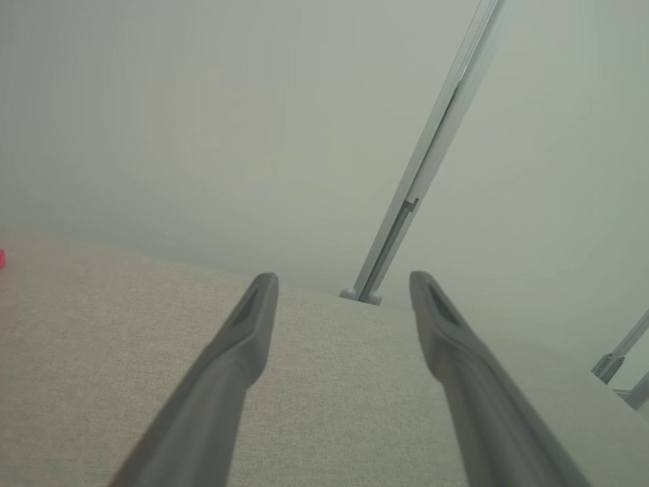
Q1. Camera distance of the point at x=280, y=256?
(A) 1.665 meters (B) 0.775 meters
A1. (B)

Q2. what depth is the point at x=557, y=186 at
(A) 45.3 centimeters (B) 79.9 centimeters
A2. (B)

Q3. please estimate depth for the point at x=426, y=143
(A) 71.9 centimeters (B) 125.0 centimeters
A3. (A)

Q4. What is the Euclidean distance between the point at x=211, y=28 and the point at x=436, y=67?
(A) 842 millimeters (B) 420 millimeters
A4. (B)

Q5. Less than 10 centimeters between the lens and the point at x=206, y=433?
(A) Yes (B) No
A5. (A)

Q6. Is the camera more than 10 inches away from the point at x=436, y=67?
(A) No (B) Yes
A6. (B)

